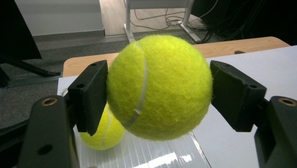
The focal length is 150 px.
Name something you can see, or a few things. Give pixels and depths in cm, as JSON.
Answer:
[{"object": "tennis ball", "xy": [159, 87], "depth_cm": 8.1}]

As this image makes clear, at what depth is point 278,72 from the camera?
1.406 feet

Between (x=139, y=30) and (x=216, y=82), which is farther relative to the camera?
(x=139, y=30)

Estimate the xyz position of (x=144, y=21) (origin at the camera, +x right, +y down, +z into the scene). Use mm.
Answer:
(-52, -861, 2086)

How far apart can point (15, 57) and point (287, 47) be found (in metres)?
1.54

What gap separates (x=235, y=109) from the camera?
0.08 m

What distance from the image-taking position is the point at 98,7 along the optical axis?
4.892 feet

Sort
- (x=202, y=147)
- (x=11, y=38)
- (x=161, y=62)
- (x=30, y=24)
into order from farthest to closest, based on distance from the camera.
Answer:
(x=30, y=24), (x=11, y=38), (x=202, y=147), (x=161, y=62)

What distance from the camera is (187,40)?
1.82 m

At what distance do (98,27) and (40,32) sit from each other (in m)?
0.56

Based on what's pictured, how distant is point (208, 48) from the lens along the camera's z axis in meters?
0.52

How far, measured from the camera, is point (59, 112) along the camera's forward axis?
65 millimetres

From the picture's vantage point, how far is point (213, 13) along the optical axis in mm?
1830

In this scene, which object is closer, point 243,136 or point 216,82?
point 216,82

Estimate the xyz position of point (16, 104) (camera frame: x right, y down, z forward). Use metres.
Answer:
(-0.895, 0.138, 1.025)

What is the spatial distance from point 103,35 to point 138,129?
5.815 feet

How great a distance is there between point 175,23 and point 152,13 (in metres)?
0.43

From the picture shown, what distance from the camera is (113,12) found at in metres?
2.22
